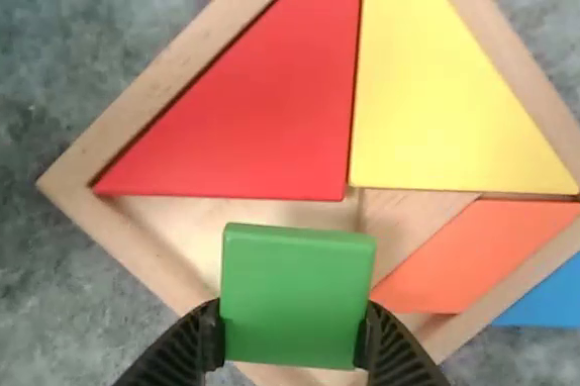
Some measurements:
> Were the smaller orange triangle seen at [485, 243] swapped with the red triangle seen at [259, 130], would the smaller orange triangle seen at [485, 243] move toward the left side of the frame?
yes
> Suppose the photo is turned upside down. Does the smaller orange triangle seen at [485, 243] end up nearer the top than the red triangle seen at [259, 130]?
yes
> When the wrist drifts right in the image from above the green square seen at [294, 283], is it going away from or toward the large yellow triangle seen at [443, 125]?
toward
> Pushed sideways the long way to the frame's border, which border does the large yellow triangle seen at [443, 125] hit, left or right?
left
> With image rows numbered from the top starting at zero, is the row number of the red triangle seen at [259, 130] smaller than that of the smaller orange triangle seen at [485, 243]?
yes
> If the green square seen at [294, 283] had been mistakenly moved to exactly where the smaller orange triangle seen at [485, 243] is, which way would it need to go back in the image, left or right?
left
